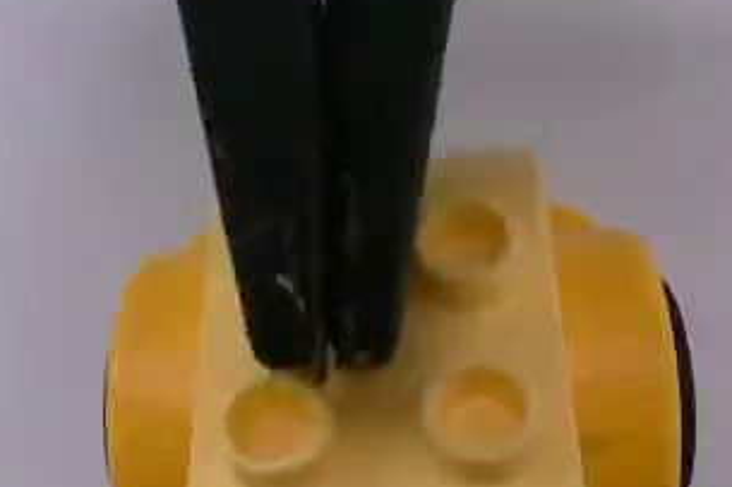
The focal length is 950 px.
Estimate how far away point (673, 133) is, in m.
0.147
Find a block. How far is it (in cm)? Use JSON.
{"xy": [426, 473], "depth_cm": 7.6}
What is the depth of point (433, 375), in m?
0.079
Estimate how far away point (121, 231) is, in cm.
14.1
